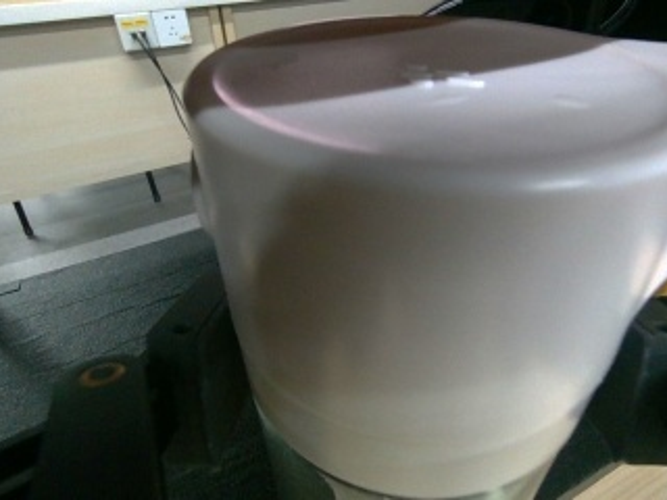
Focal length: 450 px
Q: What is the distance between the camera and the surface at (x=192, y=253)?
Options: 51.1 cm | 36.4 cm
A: 51.1 cm
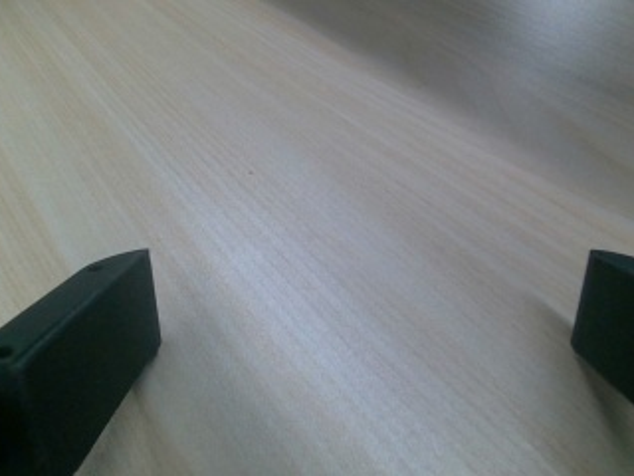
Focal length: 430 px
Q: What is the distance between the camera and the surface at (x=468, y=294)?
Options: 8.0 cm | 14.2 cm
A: 14.2 cm
